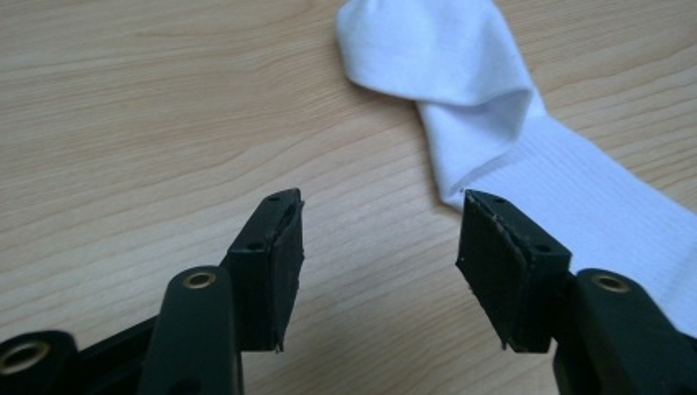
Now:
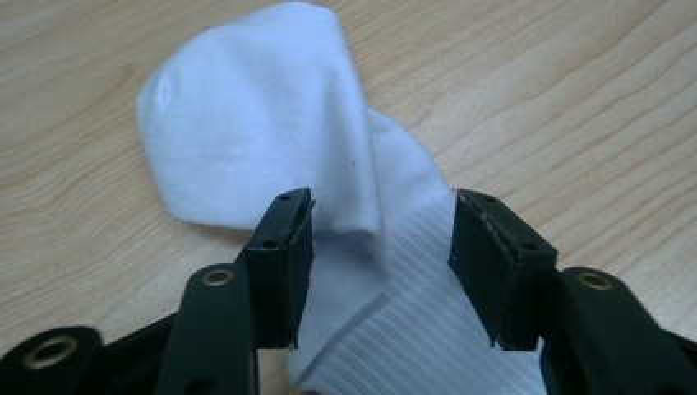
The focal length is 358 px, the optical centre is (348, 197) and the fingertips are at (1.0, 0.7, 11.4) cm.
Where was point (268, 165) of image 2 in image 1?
[436, 61]
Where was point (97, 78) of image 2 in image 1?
[289, 3]
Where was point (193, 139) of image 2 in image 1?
[388, 35]
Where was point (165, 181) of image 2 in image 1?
[361, 58]
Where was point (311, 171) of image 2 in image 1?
[468, 69]
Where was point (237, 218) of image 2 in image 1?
[409, 91]
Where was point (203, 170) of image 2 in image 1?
[388, 57]
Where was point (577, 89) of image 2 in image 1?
[639, 77]
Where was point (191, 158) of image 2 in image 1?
[383, 47]
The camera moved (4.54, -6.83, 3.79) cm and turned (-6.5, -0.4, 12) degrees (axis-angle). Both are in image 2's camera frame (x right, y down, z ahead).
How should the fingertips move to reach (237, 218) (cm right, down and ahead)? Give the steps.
Same point in image 1: (409, 91)
Lens distortion: small
Corrected for the turn = (409, 91) rotated by (6.5, 0.4, -12) degrees = (385, 34)
Parallax in y = 34 - 218 = -184 px
Pixels from centre = 34 - 197 = -163 px
Depth = (focal length × move down - pixels from centre × move ahead) / parallax = (358 × (-6.83) - (-163) × 3.79) / (-184) = (-2445.14 - (-617.77)) / (-184) = -1827.37 / (-184) = 9.9 cm
Right of the camera = (x - centre x) × depth / focal length = (237 - 348) × 9.9 / 358 = -3.1 cm
Down from the camera = (y - centre y) × depth / focal length = (218 - 197) × 9.9 / 358 = 0.6 cm
From the fingertips = (right, down, depth) - fingertips = (-3.1, 0.6, 9.9) - (1.0, 0.7, 11.4) = (-4.1, -0.1, -1.5) cm
Would closing now pinch that exact spot? maybe
